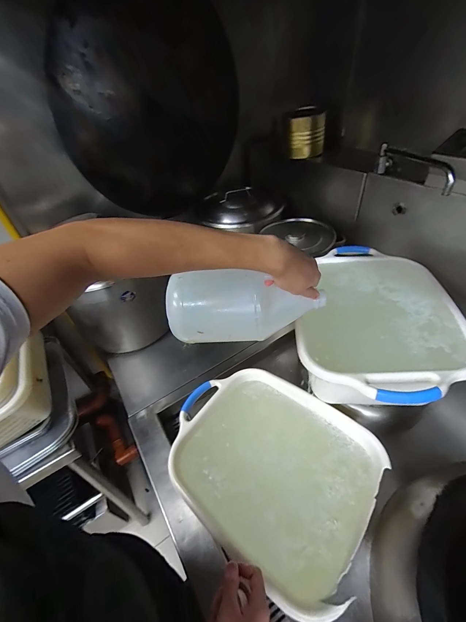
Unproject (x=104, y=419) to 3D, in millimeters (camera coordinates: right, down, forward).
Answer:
(-650, 552, 1385)

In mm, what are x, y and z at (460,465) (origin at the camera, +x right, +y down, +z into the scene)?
(495, 336, 592)

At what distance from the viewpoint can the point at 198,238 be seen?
1.099 ft

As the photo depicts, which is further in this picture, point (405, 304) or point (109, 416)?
point (109, 416)

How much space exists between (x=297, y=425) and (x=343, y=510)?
17.8cm

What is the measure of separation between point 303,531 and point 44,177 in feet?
4.875

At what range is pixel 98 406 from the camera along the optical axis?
143.1 centimetres

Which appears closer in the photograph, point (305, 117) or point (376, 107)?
point (305, 117)

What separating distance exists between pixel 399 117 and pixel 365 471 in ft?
3.963

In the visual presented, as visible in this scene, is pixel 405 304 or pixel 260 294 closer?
pixel 260 294

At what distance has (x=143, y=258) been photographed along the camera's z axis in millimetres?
325

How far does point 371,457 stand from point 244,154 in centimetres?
114.9

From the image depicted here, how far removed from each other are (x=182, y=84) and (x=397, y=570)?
47.71 inches

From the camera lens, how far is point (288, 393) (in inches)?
27.50

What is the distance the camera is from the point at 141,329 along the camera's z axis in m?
0.954

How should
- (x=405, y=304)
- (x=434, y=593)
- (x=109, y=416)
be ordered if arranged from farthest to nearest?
1. (x=109, y=416)
2. (x=405, y=304)
3. (x=434, y=593)

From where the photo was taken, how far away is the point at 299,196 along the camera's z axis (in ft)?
3.376

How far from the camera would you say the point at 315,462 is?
58.5 cm

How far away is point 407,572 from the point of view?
1.615ft

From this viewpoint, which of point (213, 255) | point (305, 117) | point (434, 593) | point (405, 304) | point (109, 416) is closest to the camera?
point (213, 255)

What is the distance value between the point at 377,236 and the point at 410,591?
0.863 m

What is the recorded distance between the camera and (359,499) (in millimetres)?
523

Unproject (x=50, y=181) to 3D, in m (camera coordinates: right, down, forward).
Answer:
(-0.770, -0.544, 1.148)
